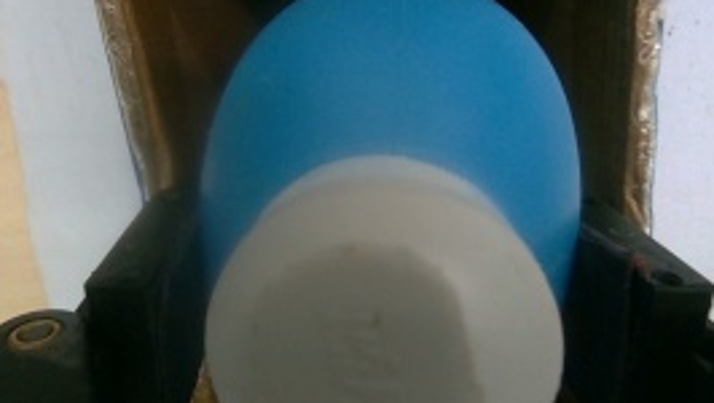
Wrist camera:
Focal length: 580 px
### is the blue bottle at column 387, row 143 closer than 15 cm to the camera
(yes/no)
Yes

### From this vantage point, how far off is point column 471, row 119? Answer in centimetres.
7.1 cm.

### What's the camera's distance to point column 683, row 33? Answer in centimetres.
Roughly 25.9 cm.

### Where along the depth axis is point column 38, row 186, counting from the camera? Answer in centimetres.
Estimated at 28.1 cm.

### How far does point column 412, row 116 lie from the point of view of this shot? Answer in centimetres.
About 6.9 cm.

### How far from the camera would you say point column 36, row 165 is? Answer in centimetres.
I'd estimate 27.5 cm.

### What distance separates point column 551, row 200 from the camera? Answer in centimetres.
Looks like 7.8 cm.

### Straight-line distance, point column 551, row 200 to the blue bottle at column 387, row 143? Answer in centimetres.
That's roughly 2.5 cm.

